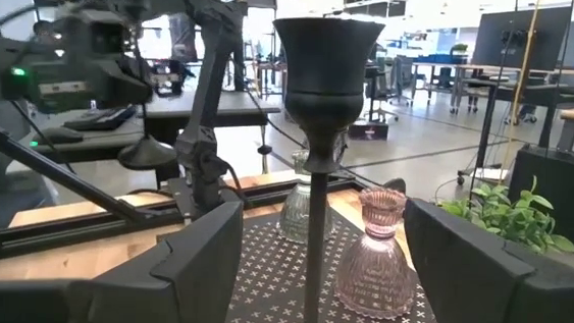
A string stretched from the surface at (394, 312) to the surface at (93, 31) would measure 17.8 inches.
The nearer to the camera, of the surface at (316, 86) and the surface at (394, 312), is the surface at (316, 86).
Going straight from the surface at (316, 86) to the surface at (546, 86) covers 120.5 inches.
